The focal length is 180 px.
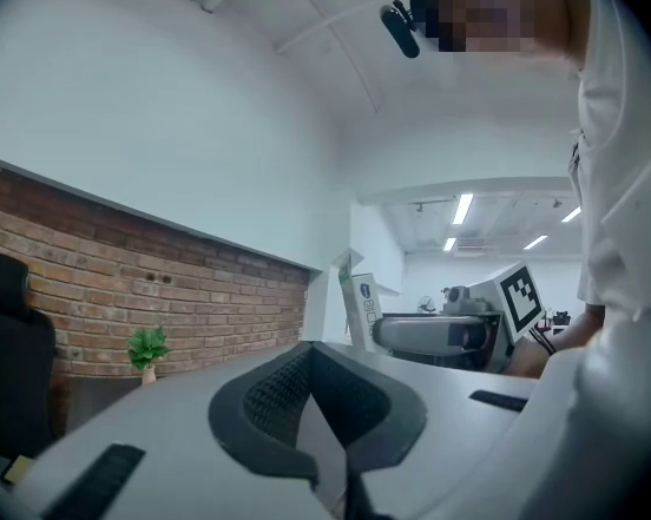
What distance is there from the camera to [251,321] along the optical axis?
1.014 m

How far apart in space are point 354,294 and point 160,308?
862 mm

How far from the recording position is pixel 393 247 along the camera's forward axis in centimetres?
444.7

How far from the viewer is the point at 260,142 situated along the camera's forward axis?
0.879 m

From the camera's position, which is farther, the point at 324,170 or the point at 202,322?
the point at 324,170

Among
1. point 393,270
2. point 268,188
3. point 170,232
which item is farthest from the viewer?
point 393,270

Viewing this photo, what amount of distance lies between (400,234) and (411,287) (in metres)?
2.179

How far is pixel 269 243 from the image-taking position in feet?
3.190

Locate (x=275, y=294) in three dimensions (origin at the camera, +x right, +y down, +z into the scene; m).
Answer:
(-0.346, 0.242, 1.196)

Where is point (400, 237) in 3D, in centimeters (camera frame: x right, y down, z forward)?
(227.7, -66.5, 521.3)

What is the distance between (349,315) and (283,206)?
1029 mm

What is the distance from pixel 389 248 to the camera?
403.2 cm

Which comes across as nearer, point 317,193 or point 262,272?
point 262,272

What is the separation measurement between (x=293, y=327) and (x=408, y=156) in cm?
178.1

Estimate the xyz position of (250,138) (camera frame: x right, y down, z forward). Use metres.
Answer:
(-0.411, -0.687, 0.820)

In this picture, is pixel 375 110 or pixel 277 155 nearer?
pixel 277 155

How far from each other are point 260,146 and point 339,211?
83.1cm

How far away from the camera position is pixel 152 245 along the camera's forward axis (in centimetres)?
54.8

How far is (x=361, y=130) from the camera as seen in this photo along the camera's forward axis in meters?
1.690

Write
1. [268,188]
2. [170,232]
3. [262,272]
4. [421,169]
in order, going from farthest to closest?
[421,169] → [262,272] → [268,188] → [170,232]

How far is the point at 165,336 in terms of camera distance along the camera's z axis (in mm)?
455

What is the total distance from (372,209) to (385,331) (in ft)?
10.017

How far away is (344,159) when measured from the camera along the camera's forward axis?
1.718 metres
